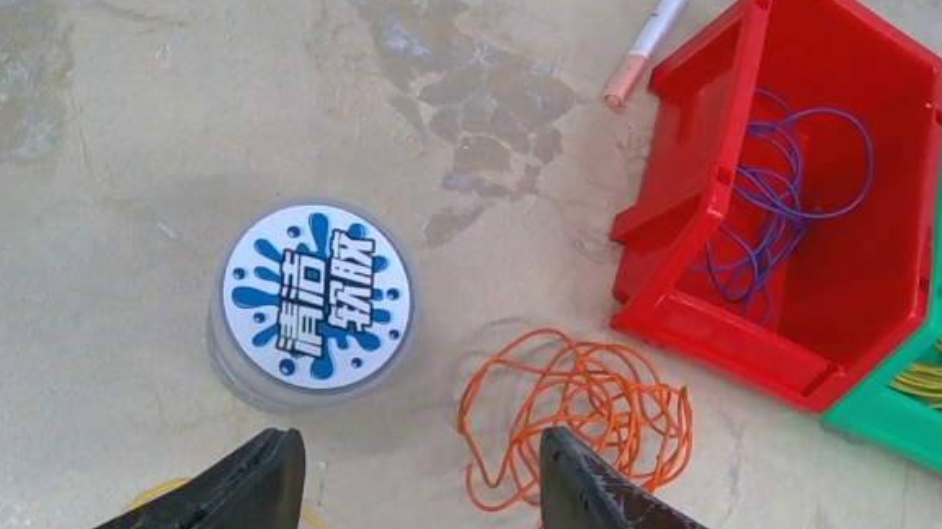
1. Would the red bin @ (799, 44) be left of centre in a horizontally flipped copy of this image?
yes
2. In a 1x2 grid whose cells are indexed by increasing x, which cell contains the red bin @ (799, 44), column 1 or column 0?
column 1
